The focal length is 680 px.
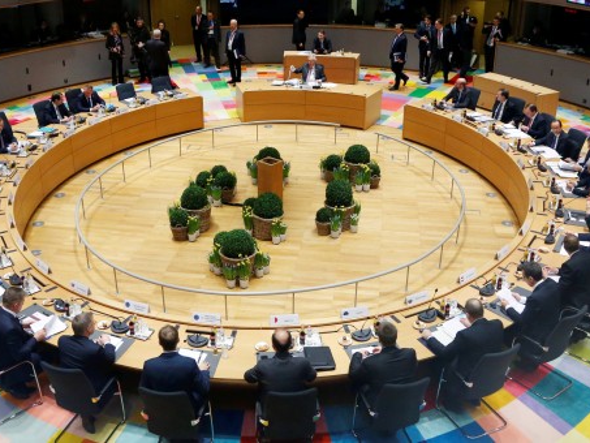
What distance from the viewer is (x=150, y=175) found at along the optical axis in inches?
574

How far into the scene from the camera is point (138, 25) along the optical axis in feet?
67.4

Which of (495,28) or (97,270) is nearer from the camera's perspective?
(97,270)

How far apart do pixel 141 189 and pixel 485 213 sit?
6.86 m

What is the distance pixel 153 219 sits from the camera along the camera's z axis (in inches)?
500

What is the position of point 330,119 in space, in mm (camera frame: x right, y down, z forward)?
(897, -2625, 17512)

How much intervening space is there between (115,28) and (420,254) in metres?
12.8

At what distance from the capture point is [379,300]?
10397 mm

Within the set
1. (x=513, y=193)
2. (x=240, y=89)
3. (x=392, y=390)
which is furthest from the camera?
(x=240, y=89)

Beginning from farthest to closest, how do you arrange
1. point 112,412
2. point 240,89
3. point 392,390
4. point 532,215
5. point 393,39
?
point 393,39, point 240,89, point 532,215, point 112,412, point 392,390

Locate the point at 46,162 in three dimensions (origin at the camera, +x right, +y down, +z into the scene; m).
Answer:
(-4.88, -1.16, 13.14)

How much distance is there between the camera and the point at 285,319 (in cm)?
786

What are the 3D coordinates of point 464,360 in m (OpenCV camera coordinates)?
(1.81, 1.49, 7.38)

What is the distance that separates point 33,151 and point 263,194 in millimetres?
4767

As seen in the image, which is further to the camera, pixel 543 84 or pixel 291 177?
pixel 543 84

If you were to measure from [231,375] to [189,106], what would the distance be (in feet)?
35.4

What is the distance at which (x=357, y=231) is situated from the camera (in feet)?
40.5

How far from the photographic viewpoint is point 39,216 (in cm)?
1276

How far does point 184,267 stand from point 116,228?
2009 mm

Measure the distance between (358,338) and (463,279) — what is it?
5.96 feet

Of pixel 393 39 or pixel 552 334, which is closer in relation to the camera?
pixel 552 334

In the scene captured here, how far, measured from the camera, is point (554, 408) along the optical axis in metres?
8.10

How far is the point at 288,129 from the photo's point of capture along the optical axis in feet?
56.8
